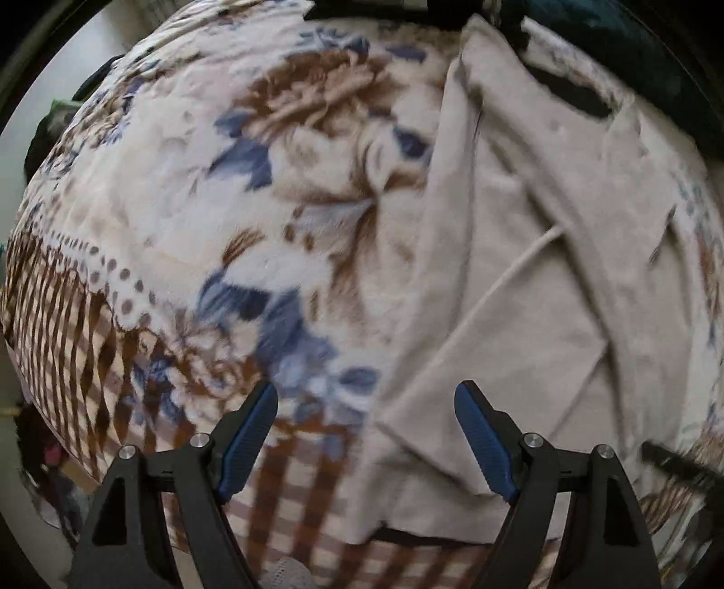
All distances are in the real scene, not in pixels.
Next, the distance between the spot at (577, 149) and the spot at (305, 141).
21.7 cm
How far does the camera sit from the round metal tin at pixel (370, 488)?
No round metal tin visible
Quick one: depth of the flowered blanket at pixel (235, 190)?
14.8 cm
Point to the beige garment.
(534, 281)
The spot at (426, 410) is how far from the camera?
11.3 cm
